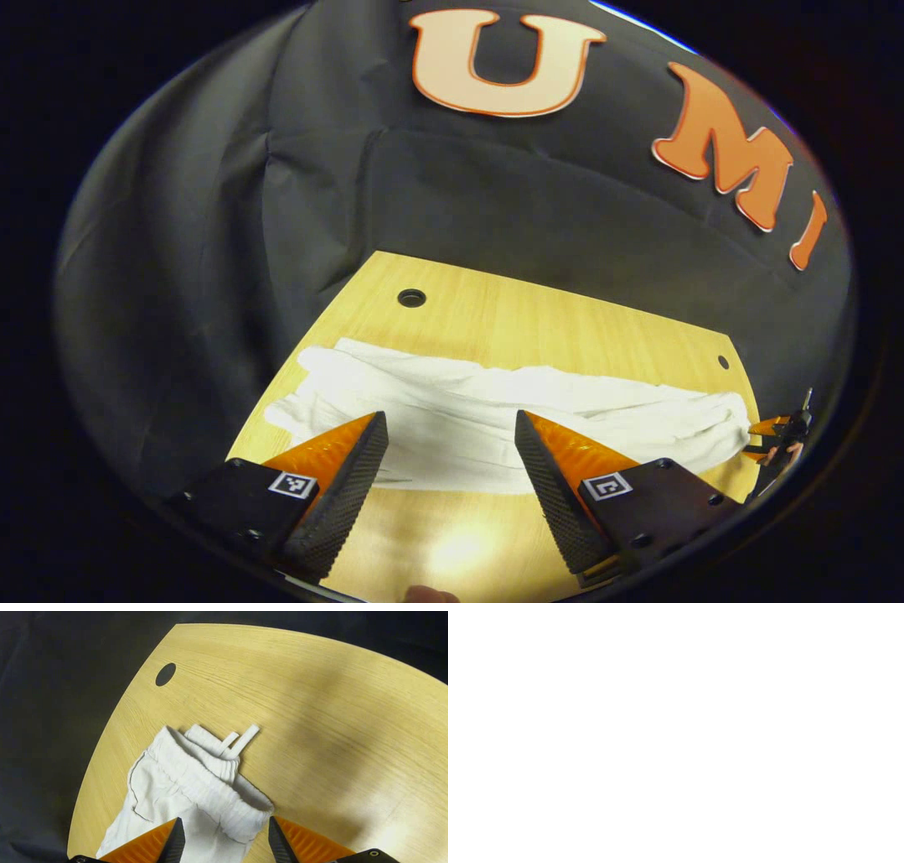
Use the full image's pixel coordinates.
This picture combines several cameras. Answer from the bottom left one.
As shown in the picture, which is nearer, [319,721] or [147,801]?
[319,721]

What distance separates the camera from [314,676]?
0.609ft

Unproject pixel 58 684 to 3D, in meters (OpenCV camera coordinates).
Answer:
(-0.306, -0.112, 0.256)

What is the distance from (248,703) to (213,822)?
151mm

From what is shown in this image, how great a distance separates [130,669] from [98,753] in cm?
23.4

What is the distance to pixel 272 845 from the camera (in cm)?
12.1

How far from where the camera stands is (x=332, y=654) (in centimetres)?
17.9

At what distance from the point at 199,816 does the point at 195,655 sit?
279 millimetres

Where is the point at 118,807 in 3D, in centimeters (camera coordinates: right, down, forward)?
(-19.2, 14.6, 30.1)

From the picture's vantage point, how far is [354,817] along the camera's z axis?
127 mm

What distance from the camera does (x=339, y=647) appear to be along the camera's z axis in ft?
0.579

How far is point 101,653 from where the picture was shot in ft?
0.967

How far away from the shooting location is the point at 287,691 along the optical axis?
19.8 centimetres

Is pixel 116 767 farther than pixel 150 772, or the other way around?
pixel 116 767

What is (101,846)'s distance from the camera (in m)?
0.293

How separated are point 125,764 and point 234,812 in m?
0.242

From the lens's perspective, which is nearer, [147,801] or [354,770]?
[354,770]

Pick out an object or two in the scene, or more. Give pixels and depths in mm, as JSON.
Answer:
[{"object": "ribbed waistband", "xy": [209, 782], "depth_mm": 189}]
